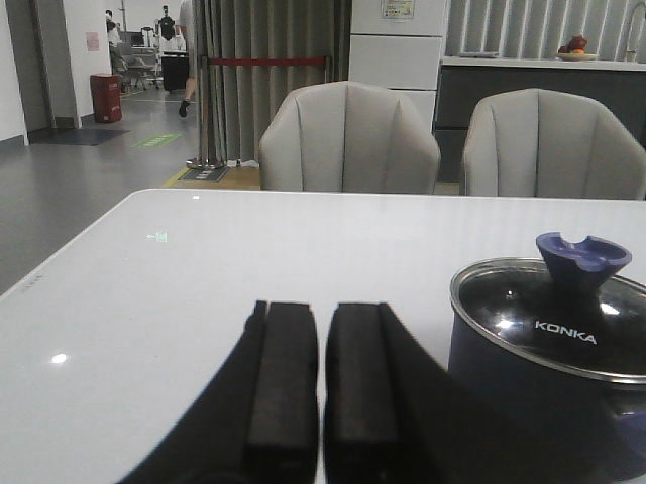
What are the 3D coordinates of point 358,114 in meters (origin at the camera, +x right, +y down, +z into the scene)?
(0.098, -0.294, 1.384)

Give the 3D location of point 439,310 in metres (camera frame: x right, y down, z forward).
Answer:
(0.124, 0.097, 0.533)

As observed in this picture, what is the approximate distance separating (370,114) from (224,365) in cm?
133.0

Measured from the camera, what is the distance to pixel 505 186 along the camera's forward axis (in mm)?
1354

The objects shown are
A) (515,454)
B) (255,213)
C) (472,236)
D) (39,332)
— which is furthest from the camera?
(255,213)

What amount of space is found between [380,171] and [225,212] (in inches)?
25.75

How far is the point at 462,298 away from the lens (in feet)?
1.237

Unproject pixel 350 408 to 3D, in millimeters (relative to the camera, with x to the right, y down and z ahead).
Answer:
(4, 32, 83)

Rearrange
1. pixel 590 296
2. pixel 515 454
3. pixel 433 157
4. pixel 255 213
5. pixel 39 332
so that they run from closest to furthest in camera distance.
1. pixel 515 454
2. pixel 590 296
3. pixel 39 332
4. pixel 255 213
5. pixel 433 157

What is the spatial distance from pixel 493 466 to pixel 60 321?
1.711 feet

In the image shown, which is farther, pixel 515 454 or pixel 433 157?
pixel 433 157

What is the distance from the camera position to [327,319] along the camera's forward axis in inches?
20.07

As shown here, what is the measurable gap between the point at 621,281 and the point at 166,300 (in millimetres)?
434

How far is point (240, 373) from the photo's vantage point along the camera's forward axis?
0.280 ft

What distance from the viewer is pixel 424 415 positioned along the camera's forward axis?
0.238 feet

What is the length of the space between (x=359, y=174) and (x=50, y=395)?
107.9cm

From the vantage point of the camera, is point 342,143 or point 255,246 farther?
point 342,143

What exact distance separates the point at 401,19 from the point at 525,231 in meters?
2.557

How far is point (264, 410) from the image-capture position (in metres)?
0.079

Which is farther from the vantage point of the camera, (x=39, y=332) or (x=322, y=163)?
(x=322, y=163)

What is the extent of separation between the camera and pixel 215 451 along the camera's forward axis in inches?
2.62

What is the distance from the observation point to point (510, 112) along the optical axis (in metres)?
1.346

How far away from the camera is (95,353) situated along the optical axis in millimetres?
447
